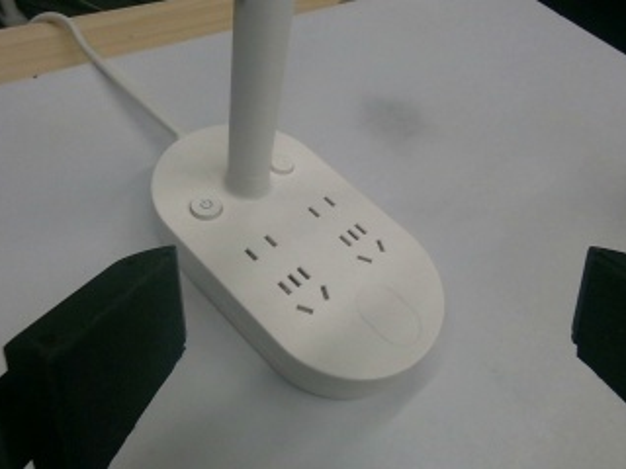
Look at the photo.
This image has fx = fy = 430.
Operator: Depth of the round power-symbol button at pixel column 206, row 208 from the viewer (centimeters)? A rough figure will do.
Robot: 22 cm
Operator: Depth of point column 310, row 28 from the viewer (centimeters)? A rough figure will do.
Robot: 40 cm
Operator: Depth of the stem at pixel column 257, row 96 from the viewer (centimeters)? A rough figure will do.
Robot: 18 cm
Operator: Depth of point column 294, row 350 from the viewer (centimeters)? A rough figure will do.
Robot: 19 cm
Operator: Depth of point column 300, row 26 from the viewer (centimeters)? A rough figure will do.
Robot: 40 cm
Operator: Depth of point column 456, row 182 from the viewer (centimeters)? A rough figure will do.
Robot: 31 cm
